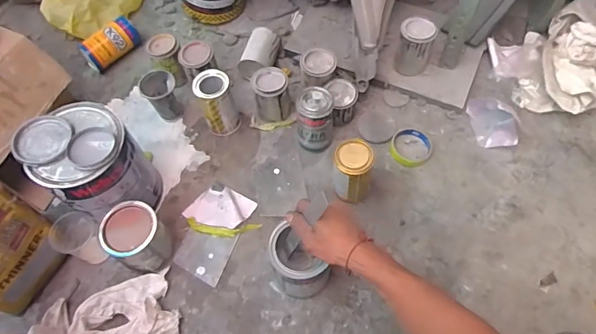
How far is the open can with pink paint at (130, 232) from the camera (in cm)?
78.2
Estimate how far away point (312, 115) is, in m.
0.85
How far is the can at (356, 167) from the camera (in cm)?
82.1
